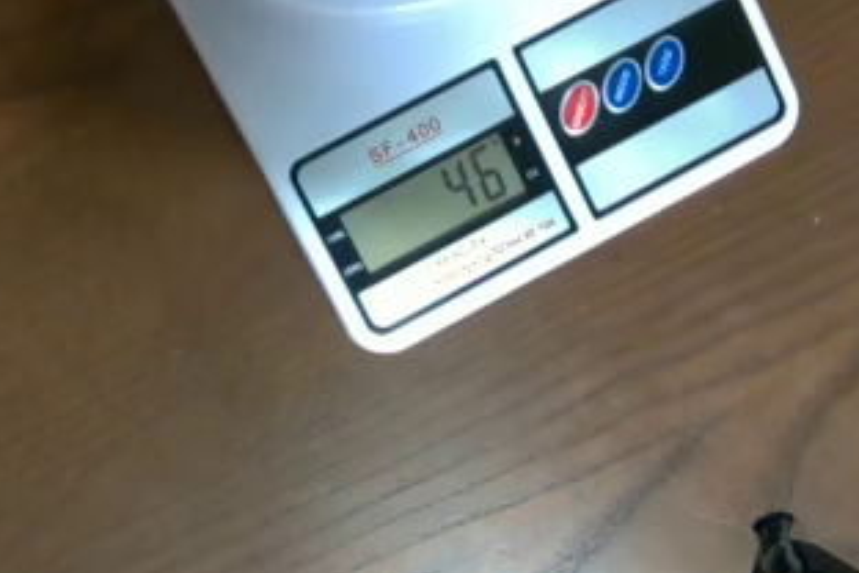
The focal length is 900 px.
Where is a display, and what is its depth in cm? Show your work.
Position in the image: (472, 180)
Opposite edges: (353, 245), (511, 161)
Size in pixels = √((511 − 353)² + (245 − 161)²) = 179 px
True size ≈ 5.2 cm
Depth = focal length × true size ÷ size in pixels = 900 × 5.2 ÷ 179 = 26.1 cm
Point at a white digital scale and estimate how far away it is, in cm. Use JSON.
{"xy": [466, 6], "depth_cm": 25.2}
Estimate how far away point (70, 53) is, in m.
0.271
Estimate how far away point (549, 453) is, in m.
0.274
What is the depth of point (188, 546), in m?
0.268
